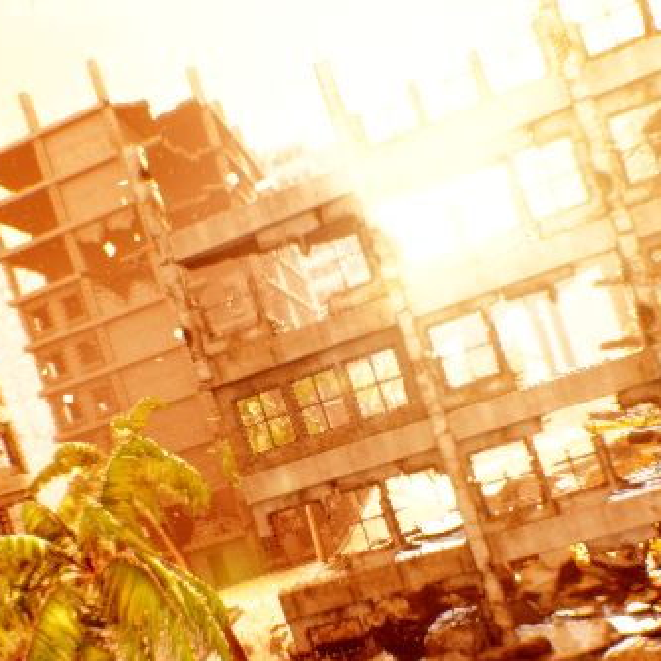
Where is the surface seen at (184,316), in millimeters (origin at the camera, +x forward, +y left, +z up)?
(15587, 3578, 245)

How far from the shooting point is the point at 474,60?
50.0 feet

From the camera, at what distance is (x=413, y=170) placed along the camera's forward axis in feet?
49.9

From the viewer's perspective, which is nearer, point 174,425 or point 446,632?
point 446,632

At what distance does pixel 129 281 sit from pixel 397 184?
32.7 m

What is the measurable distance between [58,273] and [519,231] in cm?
4098

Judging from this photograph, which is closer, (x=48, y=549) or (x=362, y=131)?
(x=48, y=549)

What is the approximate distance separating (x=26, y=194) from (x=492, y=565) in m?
38.8

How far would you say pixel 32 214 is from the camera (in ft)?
146

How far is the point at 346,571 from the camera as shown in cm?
1493

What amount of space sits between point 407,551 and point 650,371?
6.95 m

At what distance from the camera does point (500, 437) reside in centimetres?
1440

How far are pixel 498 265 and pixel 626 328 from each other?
5417cm

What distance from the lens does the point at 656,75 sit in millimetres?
14581

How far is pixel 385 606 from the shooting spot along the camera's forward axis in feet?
65.0

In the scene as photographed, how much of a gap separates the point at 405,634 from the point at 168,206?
33389mm

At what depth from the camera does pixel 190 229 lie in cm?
1582

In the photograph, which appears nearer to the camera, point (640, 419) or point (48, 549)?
point (48, 549)

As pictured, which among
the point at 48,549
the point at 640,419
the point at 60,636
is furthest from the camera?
the point at 640,419

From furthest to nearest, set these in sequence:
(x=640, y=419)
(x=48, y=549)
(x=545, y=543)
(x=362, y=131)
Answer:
(x=640, y=419), (x=362, y=131), (x=545, y=543), (x=48, y=549)

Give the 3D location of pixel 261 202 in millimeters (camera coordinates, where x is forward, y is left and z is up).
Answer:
(15598, 1654, 2918)

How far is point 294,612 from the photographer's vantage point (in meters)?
14.6

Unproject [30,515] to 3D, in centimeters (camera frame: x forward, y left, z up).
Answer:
(1167, 580, -361)
